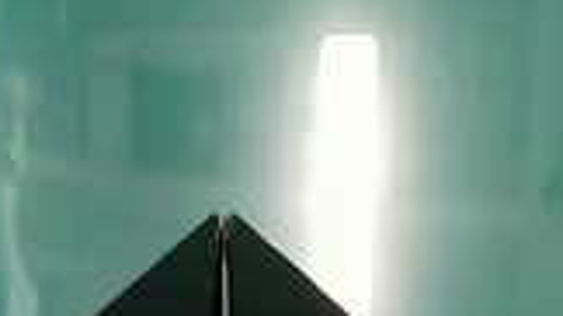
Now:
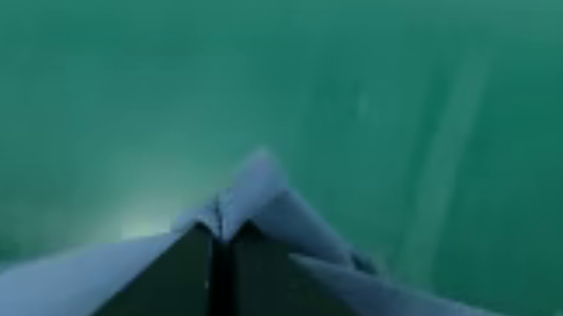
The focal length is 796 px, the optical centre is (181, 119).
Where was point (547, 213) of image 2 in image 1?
out of view
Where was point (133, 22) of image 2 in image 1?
out of view
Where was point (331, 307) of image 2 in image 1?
on the gripper
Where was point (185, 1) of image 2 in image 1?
out of view
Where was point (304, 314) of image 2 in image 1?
on the gripper
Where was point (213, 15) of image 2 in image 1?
out of view
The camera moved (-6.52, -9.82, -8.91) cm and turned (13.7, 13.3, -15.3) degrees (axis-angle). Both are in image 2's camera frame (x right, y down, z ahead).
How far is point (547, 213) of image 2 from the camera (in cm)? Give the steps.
Match in image 1: out of view, so can't triangulate
Depth by eye ≈ 42.8 cm
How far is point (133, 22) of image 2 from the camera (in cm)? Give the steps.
Match in image 1: out of view, so can't triangulate
Depth by eye ≈ 53.1 cm
